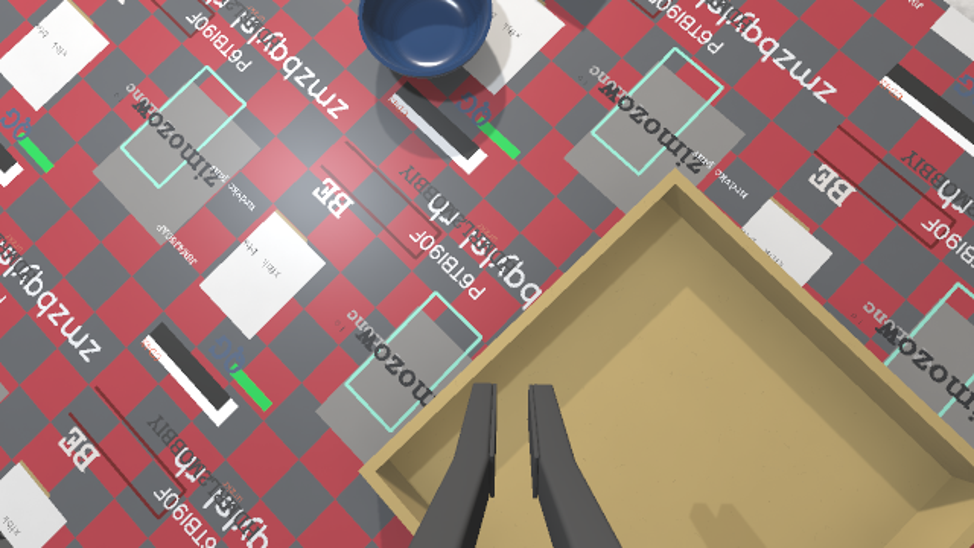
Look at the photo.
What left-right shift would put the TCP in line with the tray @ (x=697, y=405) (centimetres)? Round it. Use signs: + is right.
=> +12
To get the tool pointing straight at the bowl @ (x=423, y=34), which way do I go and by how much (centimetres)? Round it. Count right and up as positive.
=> (-6, +12)
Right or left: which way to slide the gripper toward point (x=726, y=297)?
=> right
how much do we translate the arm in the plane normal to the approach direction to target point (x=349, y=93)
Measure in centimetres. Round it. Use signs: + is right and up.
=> (-12, +8)
